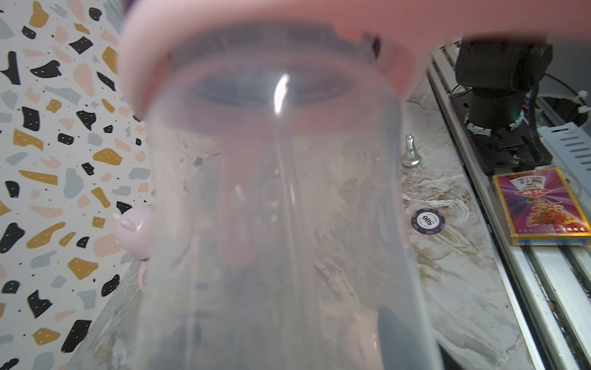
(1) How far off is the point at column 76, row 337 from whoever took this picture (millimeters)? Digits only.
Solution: 452
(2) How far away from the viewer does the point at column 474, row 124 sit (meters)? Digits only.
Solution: 0.385
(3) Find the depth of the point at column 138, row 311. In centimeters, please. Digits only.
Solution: 42.7
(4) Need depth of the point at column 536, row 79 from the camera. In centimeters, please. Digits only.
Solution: 29.5
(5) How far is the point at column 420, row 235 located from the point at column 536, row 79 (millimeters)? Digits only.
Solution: 233
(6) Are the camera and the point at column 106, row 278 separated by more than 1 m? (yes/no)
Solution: No.
